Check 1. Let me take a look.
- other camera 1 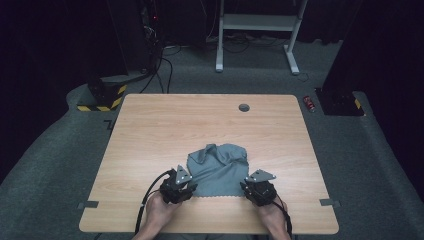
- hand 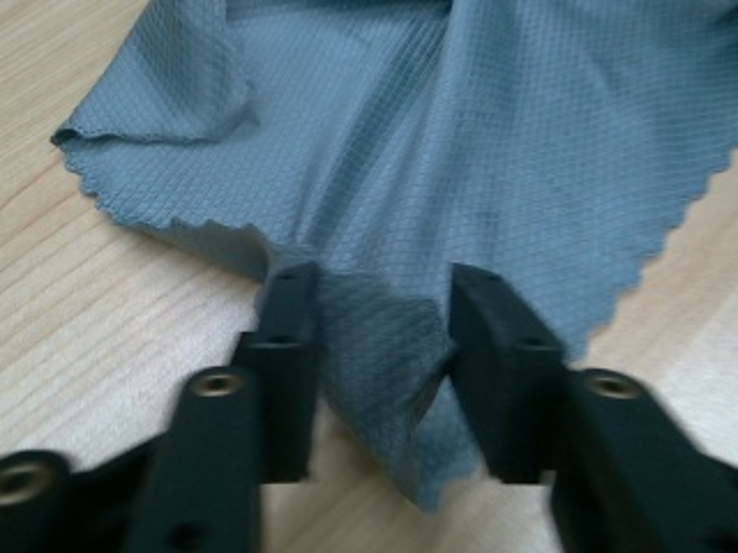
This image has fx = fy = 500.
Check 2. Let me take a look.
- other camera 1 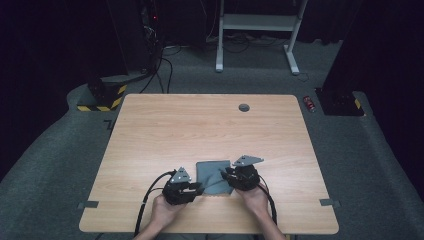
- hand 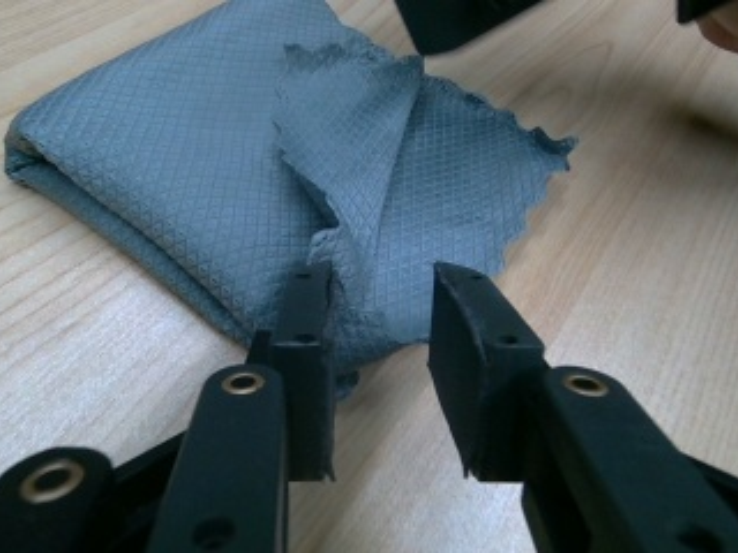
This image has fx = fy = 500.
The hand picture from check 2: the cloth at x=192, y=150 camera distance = 0.121 meters.
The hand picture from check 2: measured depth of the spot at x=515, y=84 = 0.201 meters.
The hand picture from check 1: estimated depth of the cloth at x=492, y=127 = 0.161 meters.
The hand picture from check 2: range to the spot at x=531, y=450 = 0.073 meters.
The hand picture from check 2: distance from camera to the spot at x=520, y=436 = 0.076 meters.
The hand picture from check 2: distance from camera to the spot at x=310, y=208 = 0.124 meters.
